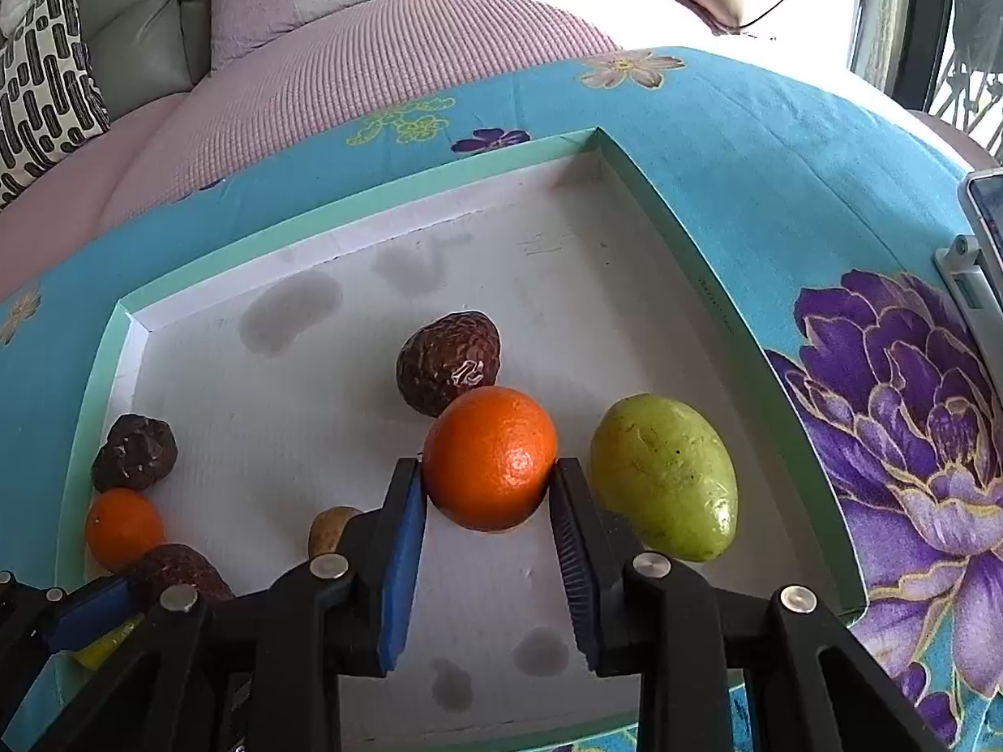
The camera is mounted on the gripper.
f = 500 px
If my eyes are on the dark round fruit at (451, 356) and I'm where the camera is, should I glance left or right to spot the green pear-like fruit at (657, 466)? -> right
If a flashlight at the green pear-like fruit at (657, 466) were aimed straight at the dark round fruit at (451, 356), which way across the photo would its beam point, right or left? -> left
Lowering the maximum range of a depth filter until one of the dark round fruit at (451, 356) or the orange at (491, 448) is dropped, which goes first? -> the dark round fruit
